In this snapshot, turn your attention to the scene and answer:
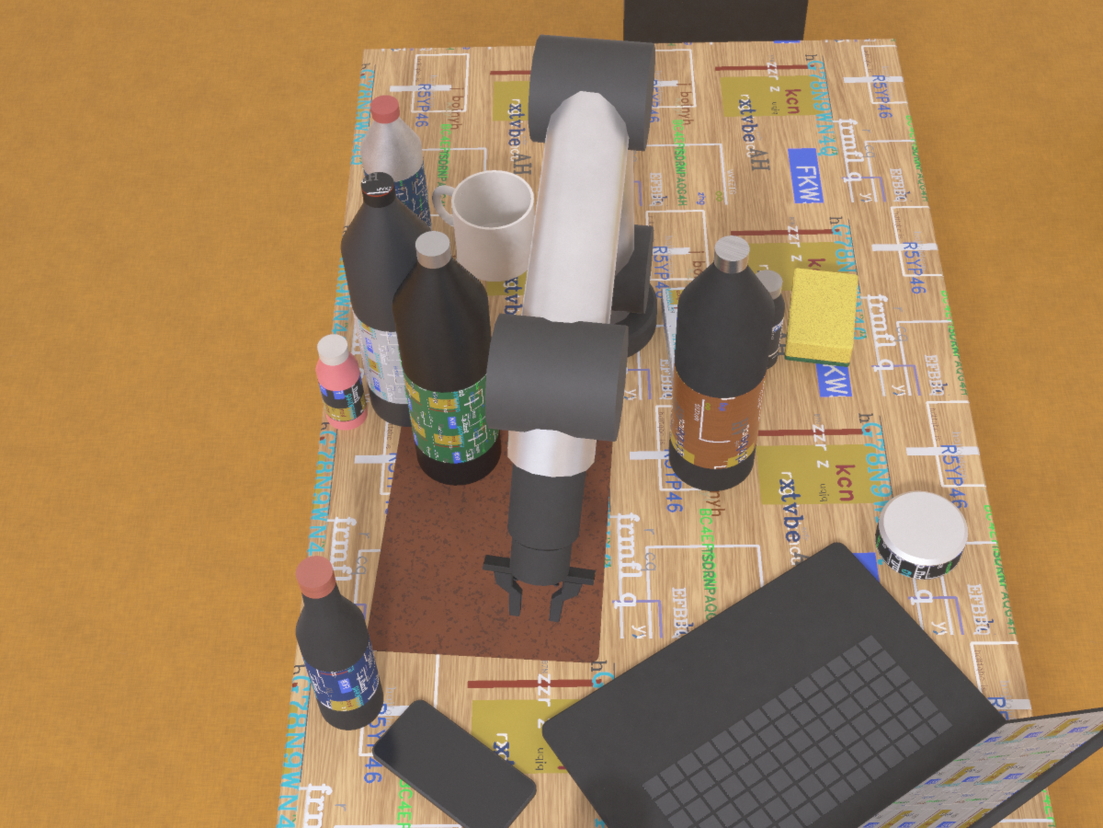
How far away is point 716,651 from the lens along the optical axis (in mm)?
1428

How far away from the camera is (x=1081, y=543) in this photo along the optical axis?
2279mm

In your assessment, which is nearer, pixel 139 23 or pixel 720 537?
pixel 720 537

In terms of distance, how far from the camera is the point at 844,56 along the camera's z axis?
193.9 cm

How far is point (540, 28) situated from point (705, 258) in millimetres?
1415

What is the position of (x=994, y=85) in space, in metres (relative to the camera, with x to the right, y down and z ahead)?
(0.832, -0.618, 2.883)

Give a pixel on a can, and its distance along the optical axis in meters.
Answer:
[921, 534], 1.471 meters

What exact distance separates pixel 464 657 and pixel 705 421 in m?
0.319

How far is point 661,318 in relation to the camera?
1688mm

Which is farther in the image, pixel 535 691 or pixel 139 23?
pixel 139 23

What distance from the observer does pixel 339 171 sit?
279.0 centimetres

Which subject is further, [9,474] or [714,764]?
[9,474]

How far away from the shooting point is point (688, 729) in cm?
138.2

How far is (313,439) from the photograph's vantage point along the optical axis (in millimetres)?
2430

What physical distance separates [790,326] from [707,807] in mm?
541

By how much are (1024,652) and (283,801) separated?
1.217m

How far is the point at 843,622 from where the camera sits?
1.443 m

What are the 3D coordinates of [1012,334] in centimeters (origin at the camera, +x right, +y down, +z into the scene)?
(75.8, -13.1, 252.1)

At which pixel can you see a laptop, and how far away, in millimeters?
(810, 721), 1383 millimeters
